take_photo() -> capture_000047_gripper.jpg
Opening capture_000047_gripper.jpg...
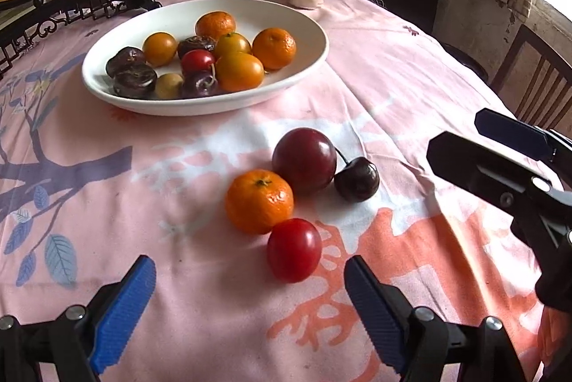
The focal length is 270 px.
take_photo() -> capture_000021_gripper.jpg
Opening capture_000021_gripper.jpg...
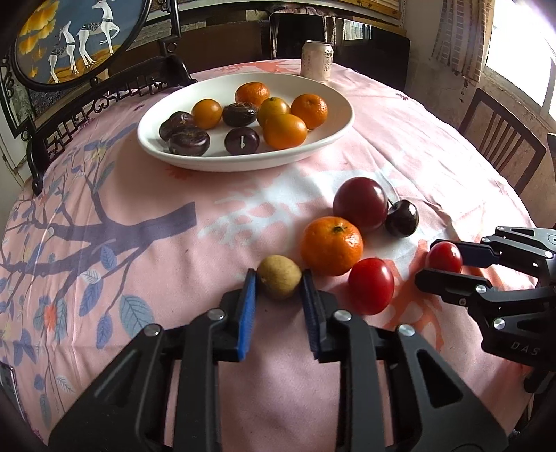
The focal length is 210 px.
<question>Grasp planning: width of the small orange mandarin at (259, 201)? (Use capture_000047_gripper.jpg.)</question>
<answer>0.037m</answer>
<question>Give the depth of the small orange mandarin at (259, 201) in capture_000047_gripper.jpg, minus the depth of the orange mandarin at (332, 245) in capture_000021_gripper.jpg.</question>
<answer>0.026m</answer>
